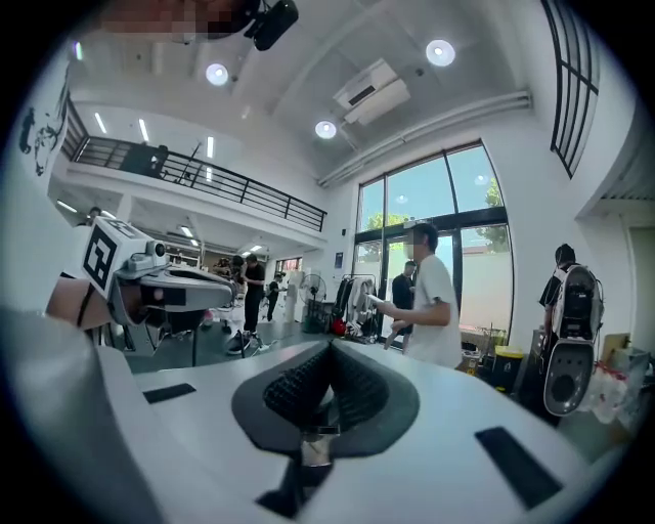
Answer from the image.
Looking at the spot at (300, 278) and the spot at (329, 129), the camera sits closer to the spot at (329, 129).
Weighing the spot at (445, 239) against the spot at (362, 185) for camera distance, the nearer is the spot at (445, 239).
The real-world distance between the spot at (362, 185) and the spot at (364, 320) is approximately 4.93 meters.
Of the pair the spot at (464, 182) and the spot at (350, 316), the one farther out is the spot at (350, 316).
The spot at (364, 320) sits 4.11 meters from the camera.
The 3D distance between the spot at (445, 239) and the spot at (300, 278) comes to 5.18 meters.
